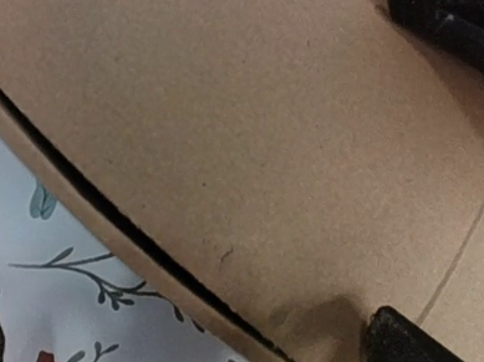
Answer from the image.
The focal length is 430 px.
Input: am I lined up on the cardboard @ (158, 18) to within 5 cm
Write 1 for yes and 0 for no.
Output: 0
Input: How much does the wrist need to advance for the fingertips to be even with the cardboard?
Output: About 4.9 cm
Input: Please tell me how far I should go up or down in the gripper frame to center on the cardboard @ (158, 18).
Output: Up 6.5 cm
